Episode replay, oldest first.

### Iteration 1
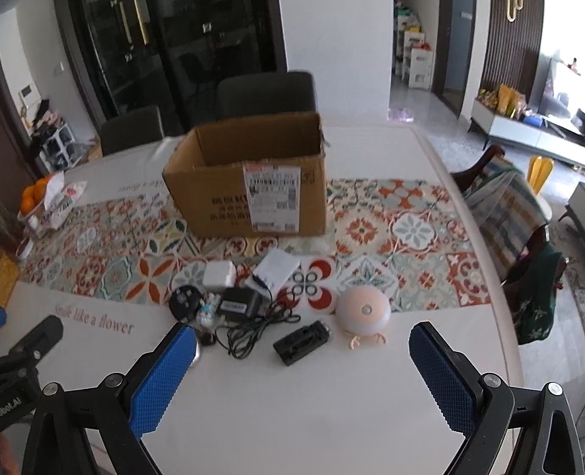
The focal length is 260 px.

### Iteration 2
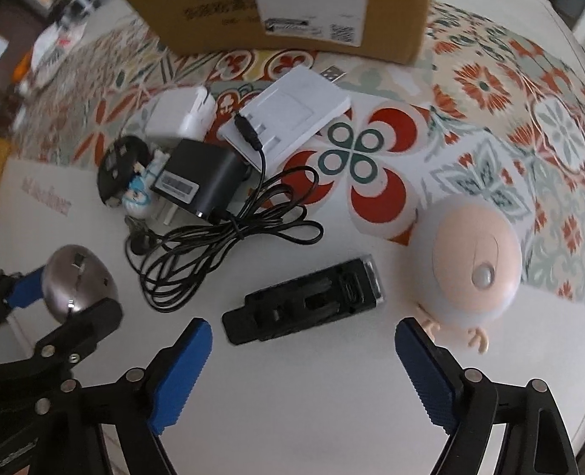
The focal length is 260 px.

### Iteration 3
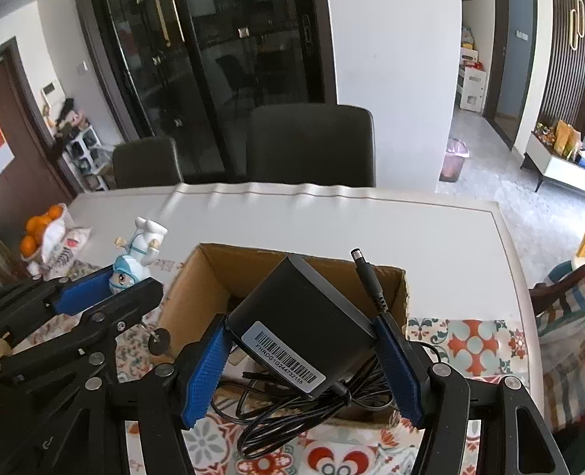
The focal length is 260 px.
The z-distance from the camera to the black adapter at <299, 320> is 96 mm.
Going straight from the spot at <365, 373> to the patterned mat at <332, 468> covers 235 mm.
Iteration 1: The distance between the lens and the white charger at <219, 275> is 366 mm.
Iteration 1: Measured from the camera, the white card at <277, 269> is 376 mm away.
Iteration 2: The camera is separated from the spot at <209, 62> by 197 mm.
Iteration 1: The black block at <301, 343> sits 286 mm from the camera.
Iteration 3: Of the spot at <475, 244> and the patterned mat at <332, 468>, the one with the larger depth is the spot at <475, 244>.
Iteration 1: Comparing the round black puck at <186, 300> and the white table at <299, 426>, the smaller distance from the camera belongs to the white table.
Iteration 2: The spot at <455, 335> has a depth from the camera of 124 mm.
